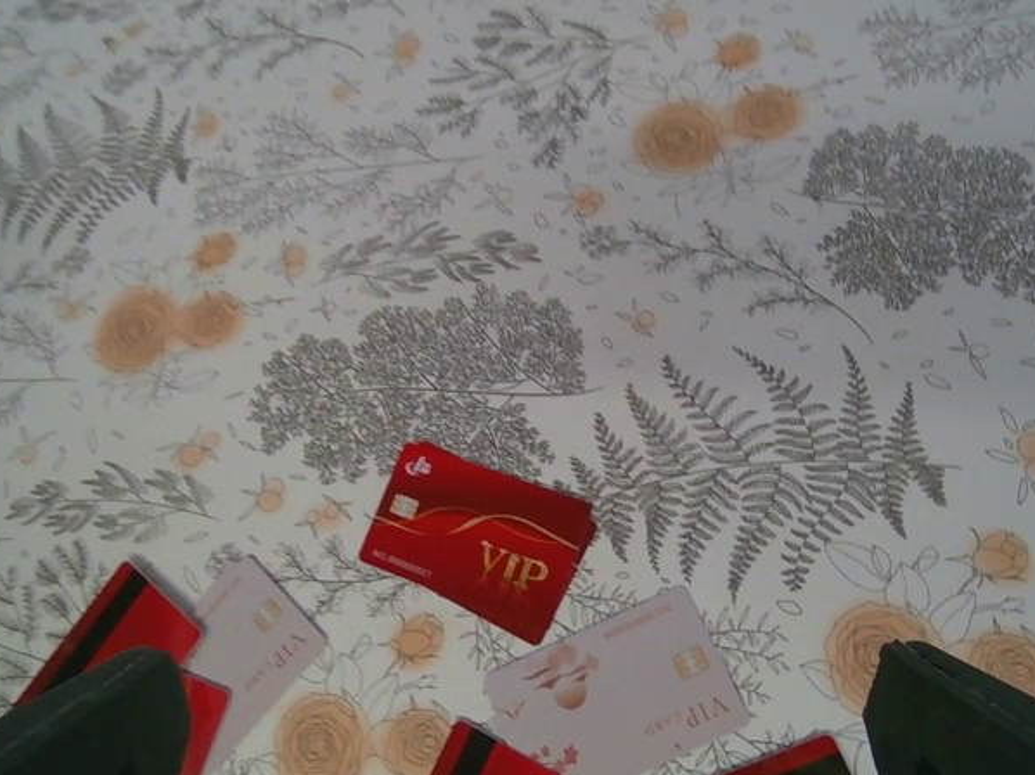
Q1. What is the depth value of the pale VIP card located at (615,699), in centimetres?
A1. 27.6 centimetres

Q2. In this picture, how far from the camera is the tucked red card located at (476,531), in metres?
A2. 0.303 metres

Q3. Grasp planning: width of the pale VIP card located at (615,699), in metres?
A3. 0.053 metres

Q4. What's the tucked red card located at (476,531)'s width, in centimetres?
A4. 5.4 centimetres

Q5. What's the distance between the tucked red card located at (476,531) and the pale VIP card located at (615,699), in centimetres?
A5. 8.4 centimetres

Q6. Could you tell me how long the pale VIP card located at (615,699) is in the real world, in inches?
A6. 3.3 inches

